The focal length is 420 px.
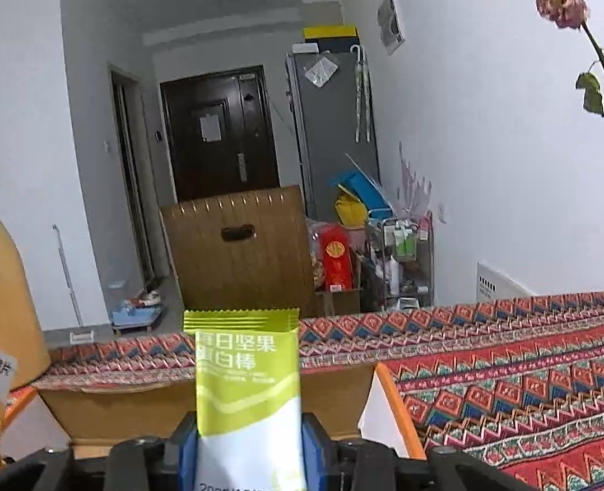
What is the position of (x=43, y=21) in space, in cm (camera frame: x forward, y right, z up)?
(213.8, -163.9, 163.8)

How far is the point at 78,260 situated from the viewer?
2.497 m

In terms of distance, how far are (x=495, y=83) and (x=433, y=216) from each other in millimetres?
861

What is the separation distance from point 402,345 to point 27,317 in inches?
20.05

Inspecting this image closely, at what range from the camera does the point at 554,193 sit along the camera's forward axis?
3.041 feet

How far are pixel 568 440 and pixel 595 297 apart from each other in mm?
416

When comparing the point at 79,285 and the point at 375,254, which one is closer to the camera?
the point at 375,254

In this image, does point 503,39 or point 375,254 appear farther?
point 375,254

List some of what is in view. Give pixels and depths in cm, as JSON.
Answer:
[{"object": "green bar", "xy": [247, 385], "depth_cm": 12.3}]

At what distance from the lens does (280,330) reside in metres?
0.139

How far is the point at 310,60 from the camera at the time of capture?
276.3cm

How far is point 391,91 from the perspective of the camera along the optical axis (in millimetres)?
2315

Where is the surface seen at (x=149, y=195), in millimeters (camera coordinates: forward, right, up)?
(3678, -1389, 494)

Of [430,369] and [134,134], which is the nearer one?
[430,369]

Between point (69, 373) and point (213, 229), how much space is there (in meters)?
0.641

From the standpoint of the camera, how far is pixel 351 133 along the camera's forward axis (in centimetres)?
288.0

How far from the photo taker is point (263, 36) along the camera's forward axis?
426.6 cm

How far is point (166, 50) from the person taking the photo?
4.227 m
